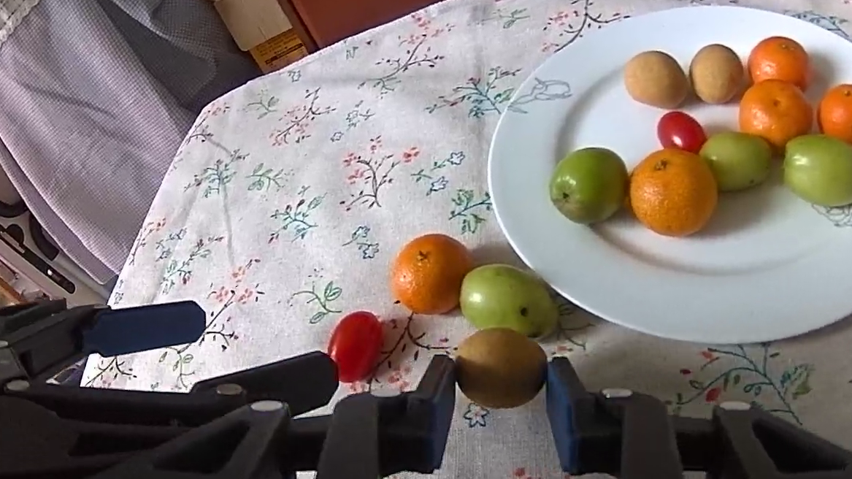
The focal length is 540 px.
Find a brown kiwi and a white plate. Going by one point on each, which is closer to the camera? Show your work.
Brown kiwi: pixel (498, 361), depth ~ 13.8 cm
White plate: pixel (778, 266), depth ~ 17.7 cm
Depths: 13.8 < 17.7
Closer to the camera: brown kiwi
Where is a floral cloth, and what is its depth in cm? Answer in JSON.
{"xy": [287, 203], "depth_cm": 31.0}
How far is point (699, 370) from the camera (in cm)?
17.2
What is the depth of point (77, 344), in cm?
15.4
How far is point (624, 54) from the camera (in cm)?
27.5
